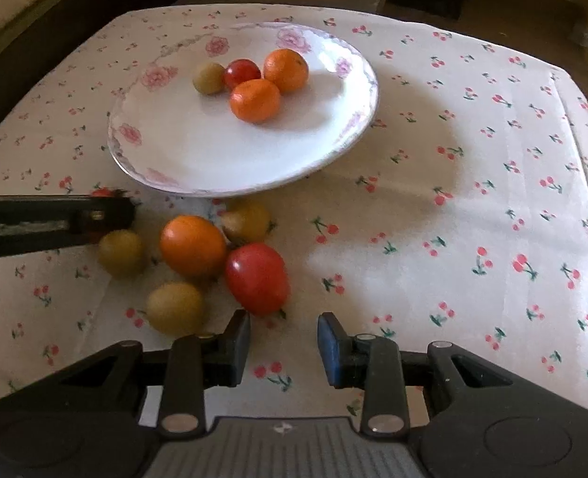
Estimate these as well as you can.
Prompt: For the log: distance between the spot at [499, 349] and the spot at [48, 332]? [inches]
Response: They're about 10 in apart.

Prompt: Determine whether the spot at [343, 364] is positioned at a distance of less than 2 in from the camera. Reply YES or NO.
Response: NO

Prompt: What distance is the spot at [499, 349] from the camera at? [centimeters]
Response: Depth: 16 cm.

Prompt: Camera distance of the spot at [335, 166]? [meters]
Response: I'd estimate 0.22 m.

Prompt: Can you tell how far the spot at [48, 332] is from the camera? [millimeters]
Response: Depth: 174 mm.

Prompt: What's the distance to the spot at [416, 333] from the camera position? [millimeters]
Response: It's about 167 mm away.

